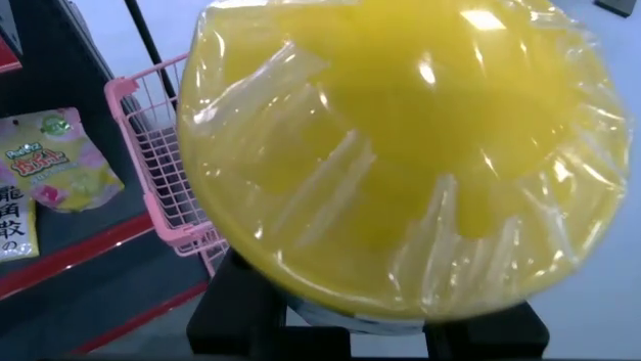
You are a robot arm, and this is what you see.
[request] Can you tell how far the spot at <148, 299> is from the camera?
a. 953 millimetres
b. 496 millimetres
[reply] a
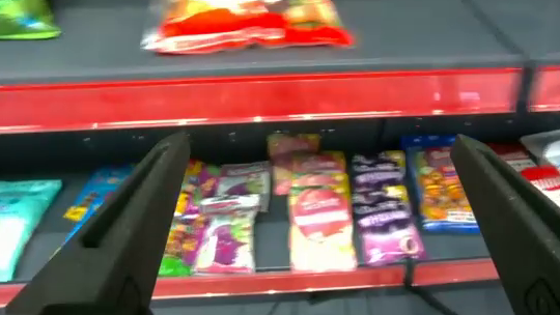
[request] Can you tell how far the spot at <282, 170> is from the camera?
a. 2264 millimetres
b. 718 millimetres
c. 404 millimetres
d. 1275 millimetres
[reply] b
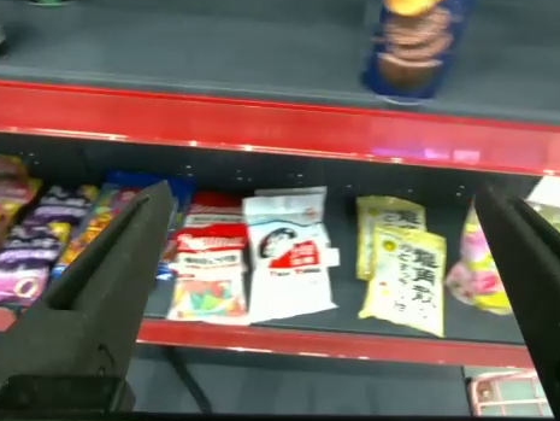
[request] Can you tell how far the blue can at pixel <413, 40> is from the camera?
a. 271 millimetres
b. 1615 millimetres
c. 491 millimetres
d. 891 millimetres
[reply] a
